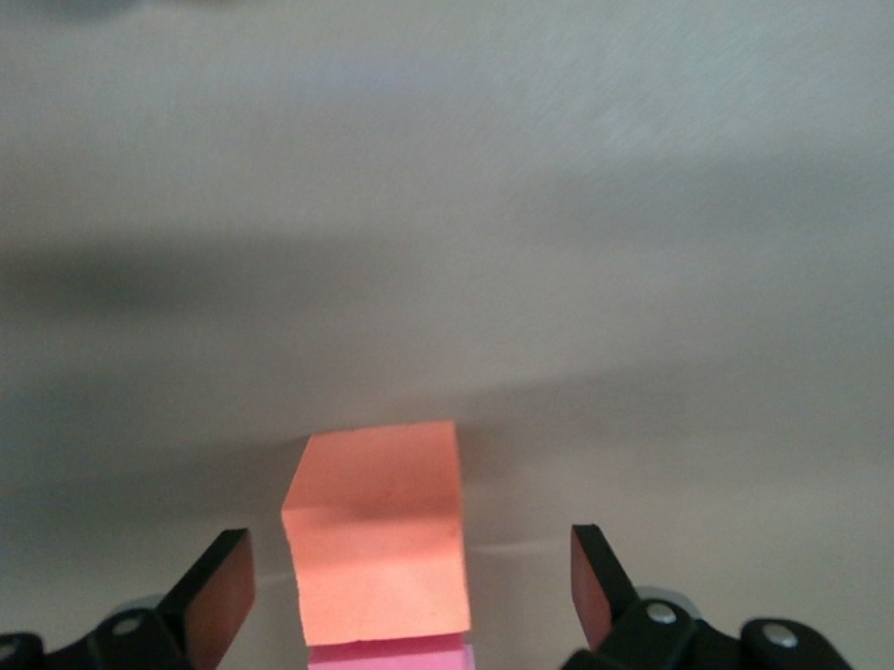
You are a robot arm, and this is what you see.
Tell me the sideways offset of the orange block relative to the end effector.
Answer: 1.5 cm to the left
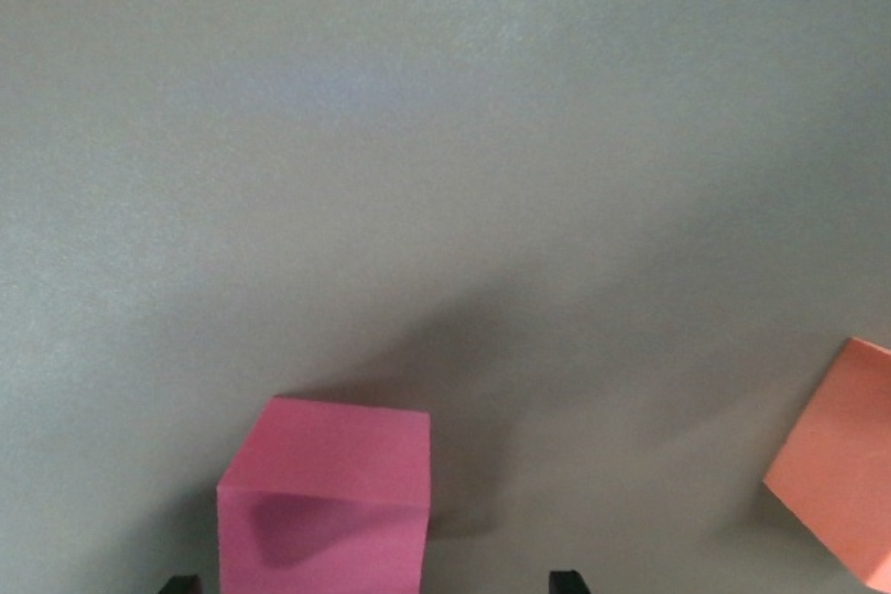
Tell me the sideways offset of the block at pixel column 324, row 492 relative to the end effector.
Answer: 1.3 cm to the left
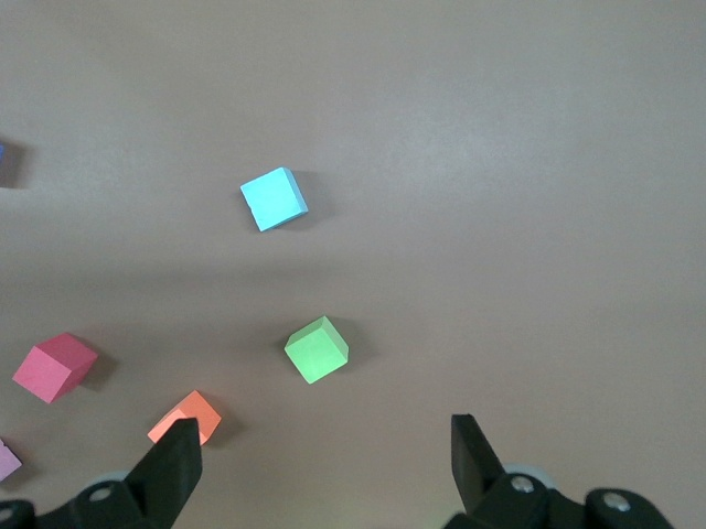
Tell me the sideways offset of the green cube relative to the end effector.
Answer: 3.6 cm to the left
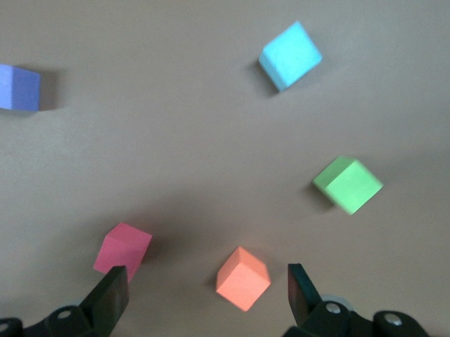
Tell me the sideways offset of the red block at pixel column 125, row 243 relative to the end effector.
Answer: 13.9 cm to the left
